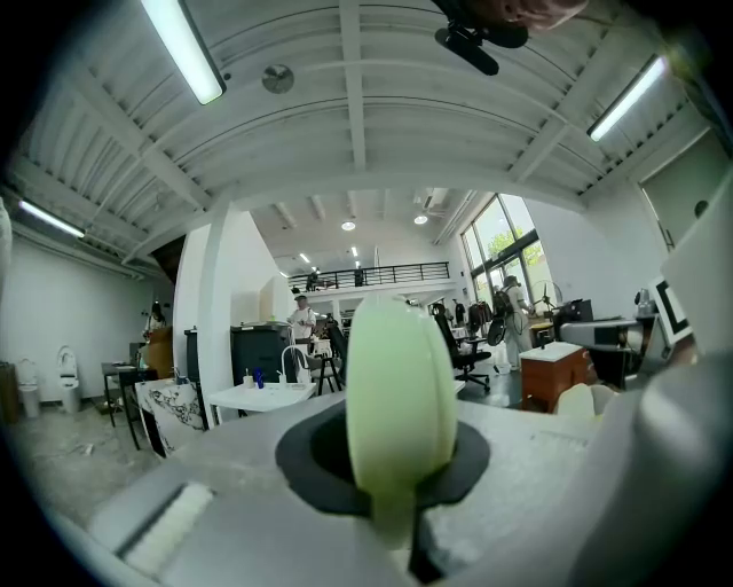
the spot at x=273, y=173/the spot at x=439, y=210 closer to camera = The spot at x=273, y=173.
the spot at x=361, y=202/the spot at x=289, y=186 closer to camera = The spot at x=289, y=186.
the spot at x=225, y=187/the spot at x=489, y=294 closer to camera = The spot at x=225, y=187.
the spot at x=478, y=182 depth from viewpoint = 1.5 m.
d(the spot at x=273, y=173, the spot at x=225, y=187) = 0.7 m.
